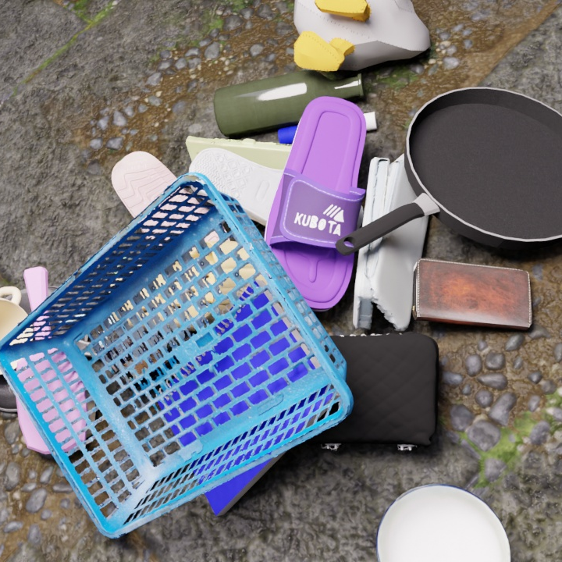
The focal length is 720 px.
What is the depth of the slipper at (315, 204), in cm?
83.2
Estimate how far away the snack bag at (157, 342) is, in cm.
89.3
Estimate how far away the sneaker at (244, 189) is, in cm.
92.3
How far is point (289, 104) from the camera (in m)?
0.973
